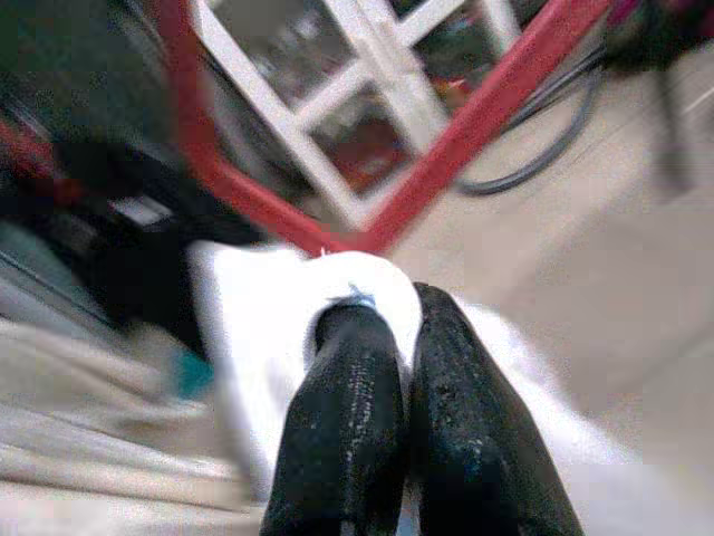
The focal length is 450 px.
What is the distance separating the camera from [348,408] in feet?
0.195

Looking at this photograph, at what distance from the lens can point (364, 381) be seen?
0.063 m

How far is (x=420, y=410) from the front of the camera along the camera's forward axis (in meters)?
0.064

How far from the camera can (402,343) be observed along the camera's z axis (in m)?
0.076

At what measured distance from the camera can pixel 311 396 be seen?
63 millimetres

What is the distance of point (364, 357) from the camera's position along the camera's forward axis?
67 mm

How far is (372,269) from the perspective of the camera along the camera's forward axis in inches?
3.42

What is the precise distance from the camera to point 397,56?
1.225m

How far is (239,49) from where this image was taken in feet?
3.786
